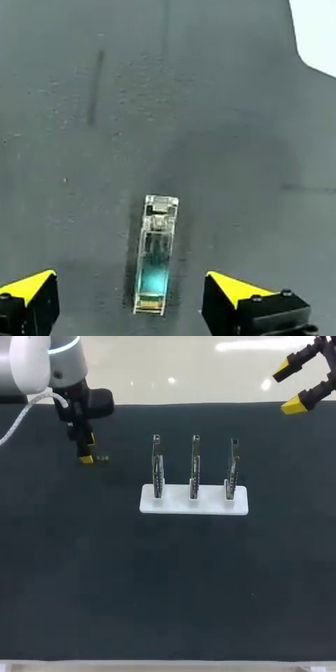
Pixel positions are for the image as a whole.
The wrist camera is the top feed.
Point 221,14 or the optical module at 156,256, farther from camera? point 221,14
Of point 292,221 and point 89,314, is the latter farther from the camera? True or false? false
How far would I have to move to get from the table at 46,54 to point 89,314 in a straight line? 0.136 m
